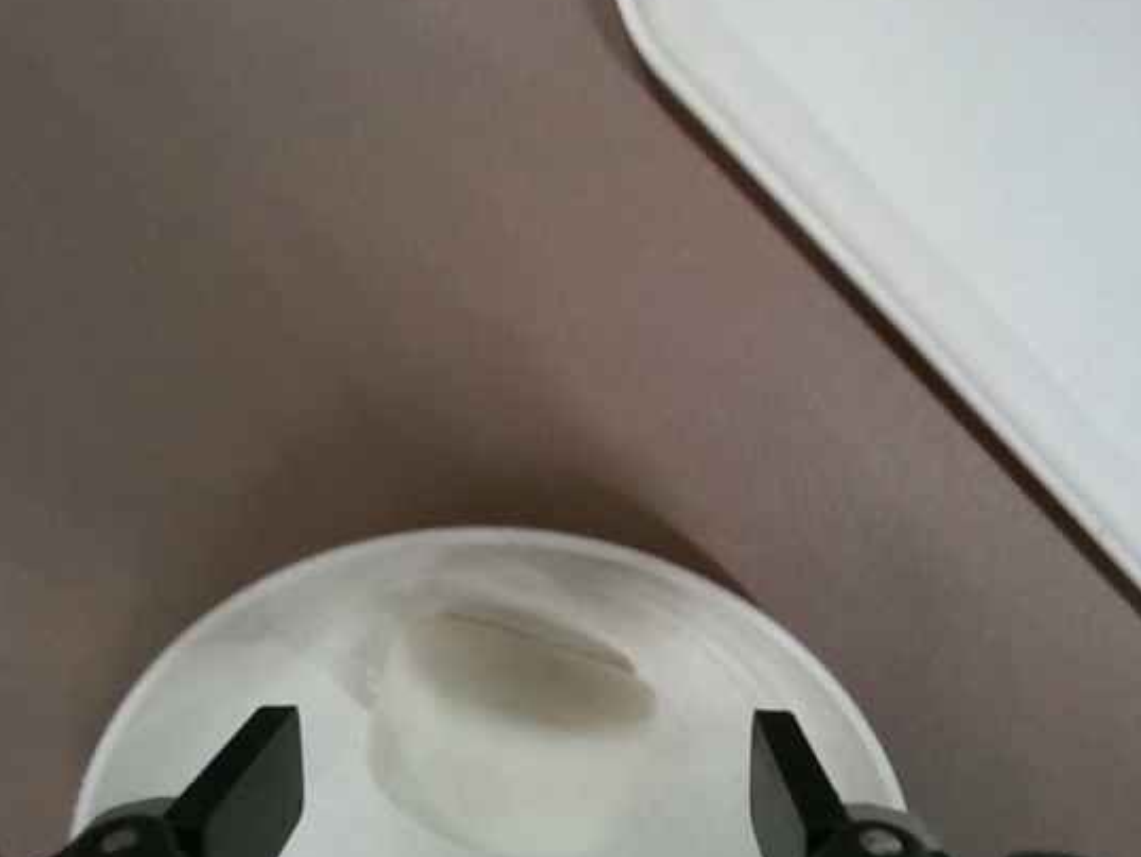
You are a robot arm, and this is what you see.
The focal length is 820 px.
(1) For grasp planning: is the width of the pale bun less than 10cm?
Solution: yes
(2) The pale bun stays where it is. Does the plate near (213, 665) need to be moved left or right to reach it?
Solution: right
